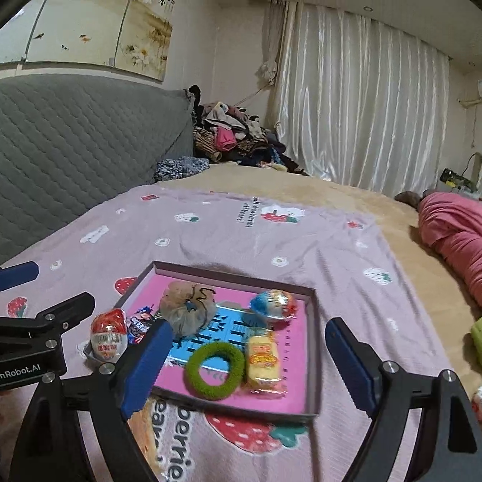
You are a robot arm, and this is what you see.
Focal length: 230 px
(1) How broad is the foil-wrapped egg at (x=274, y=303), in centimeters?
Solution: 4.4
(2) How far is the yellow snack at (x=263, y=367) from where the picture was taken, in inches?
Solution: 9.9
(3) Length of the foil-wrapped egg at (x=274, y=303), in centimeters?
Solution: 6.7
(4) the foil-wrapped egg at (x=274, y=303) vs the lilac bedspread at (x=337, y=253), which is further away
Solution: lilac bedspread
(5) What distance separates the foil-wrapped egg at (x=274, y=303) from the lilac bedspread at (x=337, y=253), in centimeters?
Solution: 29.2
